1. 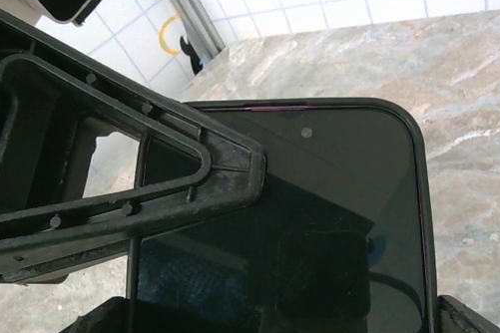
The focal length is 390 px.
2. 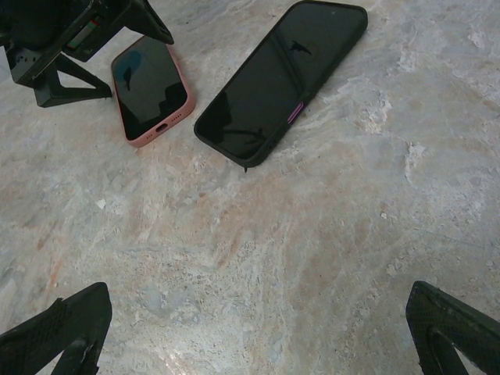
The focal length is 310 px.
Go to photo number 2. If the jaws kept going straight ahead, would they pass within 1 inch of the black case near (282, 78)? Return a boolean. False
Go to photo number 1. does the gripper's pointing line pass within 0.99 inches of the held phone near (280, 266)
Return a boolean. True
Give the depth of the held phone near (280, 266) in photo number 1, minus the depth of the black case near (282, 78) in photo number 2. -5.4 inches.
